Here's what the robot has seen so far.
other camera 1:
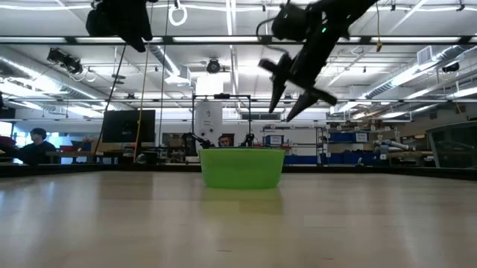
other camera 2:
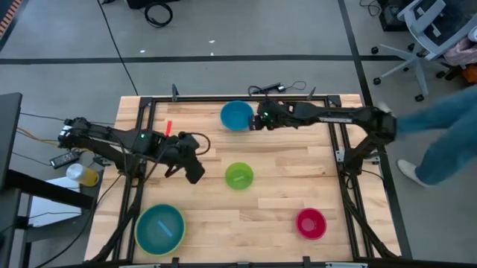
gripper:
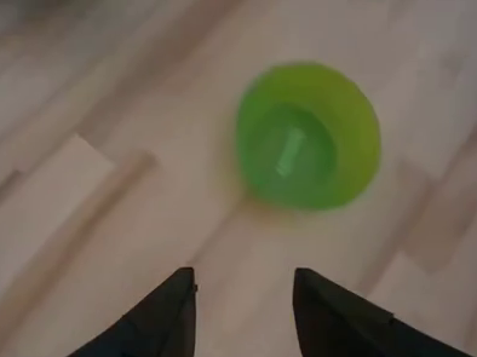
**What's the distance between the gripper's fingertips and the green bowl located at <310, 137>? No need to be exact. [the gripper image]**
I'd put it at 0.26 m.

